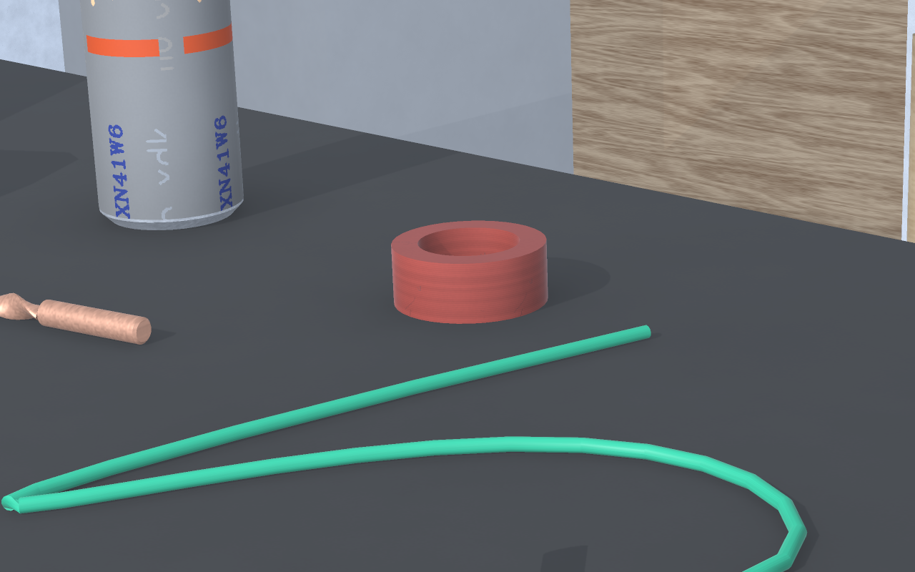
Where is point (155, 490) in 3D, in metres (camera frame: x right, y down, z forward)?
(-0.074, 0.050, 0.507)

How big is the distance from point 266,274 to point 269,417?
145 mm

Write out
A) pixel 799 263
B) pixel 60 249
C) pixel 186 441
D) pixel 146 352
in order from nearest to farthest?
1. pixel 186 441
2. pixel 146 352
3. pixel 799 263
4. pixel 60 249

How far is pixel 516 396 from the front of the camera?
0.56 metres

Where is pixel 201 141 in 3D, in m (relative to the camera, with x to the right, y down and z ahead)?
(-0.091, -0.051, 0.733)

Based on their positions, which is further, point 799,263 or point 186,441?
point 799,263

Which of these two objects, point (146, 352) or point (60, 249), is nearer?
point (146, 352)

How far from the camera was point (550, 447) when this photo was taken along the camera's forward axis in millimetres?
522

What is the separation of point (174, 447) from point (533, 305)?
0.484 ft

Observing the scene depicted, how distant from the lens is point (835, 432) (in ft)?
1.74

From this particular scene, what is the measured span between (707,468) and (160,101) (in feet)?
0.97

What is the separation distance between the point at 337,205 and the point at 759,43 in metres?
3.33

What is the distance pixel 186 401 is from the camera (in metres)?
0.57

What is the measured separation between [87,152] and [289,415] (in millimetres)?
348

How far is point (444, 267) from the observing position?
62.2cm

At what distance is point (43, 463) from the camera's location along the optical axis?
53.0cm

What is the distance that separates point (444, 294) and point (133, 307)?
10.4cm

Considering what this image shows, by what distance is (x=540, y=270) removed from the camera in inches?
25.02

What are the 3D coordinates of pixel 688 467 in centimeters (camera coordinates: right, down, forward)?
(5.7, 4.5, 50.9)

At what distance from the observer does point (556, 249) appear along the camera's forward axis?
69.9cm

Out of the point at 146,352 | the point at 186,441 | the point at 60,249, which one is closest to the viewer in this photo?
the point at 186,441

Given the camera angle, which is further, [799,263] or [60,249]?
[60,249]

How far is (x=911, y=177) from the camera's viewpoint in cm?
154.0
